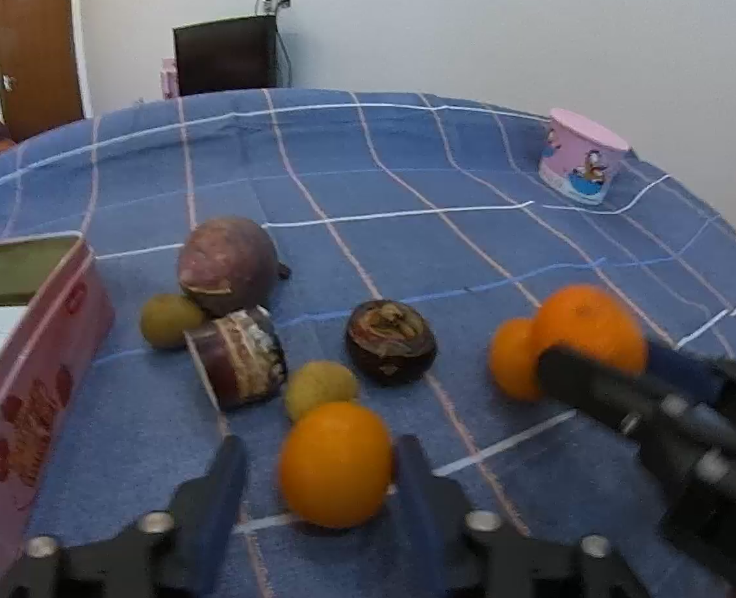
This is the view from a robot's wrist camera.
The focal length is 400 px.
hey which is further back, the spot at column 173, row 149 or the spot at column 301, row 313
The spot at column 173, row 149
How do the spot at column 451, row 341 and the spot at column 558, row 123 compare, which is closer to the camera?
The spot at column 451, row 341
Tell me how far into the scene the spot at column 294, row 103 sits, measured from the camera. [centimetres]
36.0 cm
